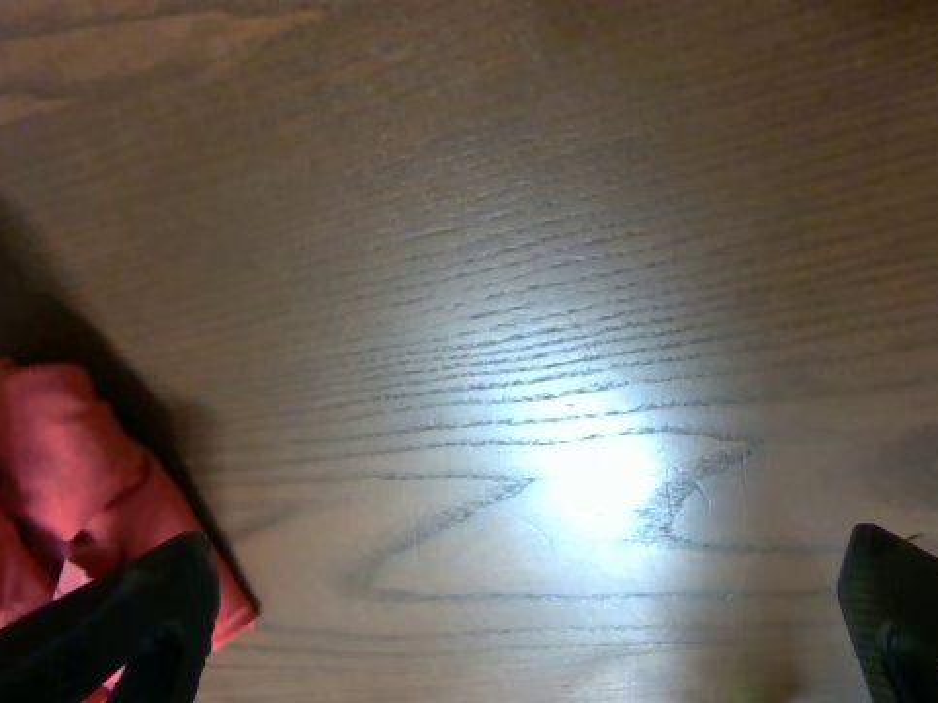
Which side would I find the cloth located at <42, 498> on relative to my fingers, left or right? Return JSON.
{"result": "left"}
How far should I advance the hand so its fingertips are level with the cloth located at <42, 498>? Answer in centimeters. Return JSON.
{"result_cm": 12.8}
